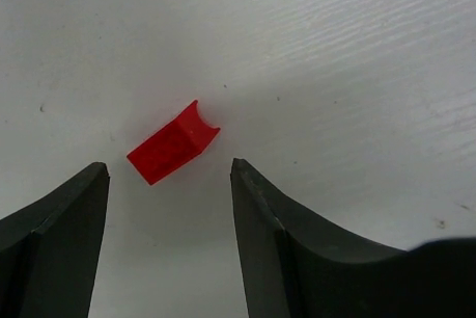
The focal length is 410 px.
### How wide is the red lego from the gripper's point of view?
1.6cm

### How long is the red lego from one end to the other?
3.2cm

### What's the depth of the red lego in this frame?
15.5cm

